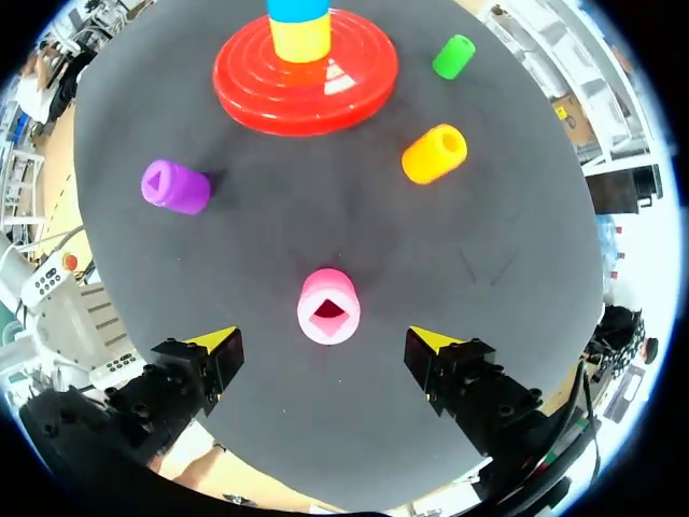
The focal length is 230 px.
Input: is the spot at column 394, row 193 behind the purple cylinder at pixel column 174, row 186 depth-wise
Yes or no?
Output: Yes
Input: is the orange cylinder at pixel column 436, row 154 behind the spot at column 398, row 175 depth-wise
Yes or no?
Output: No
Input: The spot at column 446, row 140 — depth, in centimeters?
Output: ~12.2cm
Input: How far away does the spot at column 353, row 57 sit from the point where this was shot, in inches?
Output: ~5.5in
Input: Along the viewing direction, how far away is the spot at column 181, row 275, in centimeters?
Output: ~16.8cm
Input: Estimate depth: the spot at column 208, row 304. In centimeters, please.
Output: ~17.0cm
